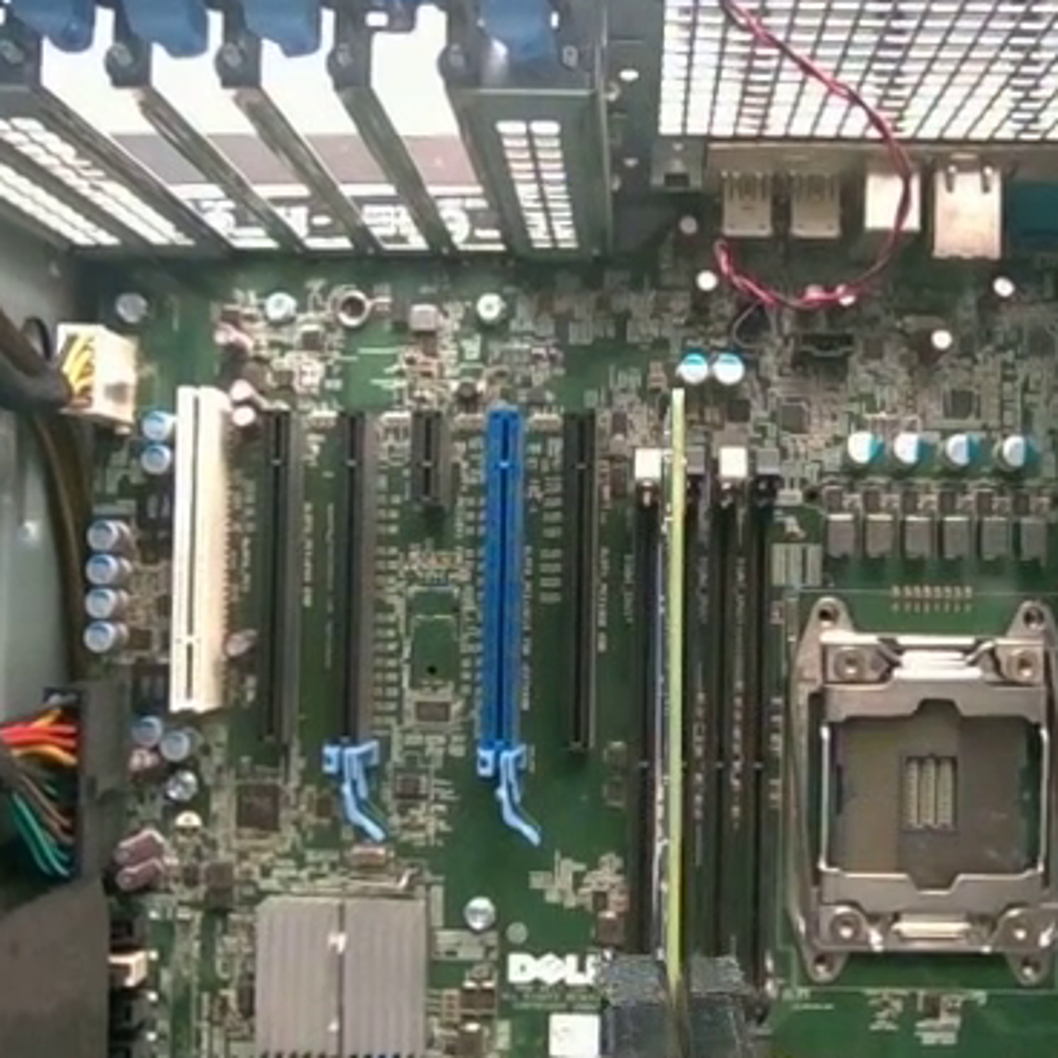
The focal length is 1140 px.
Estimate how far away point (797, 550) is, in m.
0.309
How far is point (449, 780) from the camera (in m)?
0.309
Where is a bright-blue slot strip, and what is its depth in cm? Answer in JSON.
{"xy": [498, 593], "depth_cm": 30.2}
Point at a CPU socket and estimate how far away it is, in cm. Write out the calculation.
Position in the image: (932, 792)
Endpoints: (932, 951), (936, 635)
Size in the image = √((936 − 932)² + (951 − 635)²) = 316 px
Physical size ≈ 8.4 cm
Distance = focal length × physical size / size in the image = 1140 × 8.4 / 316 = 30.3 cm
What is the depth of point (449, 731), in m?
0.309
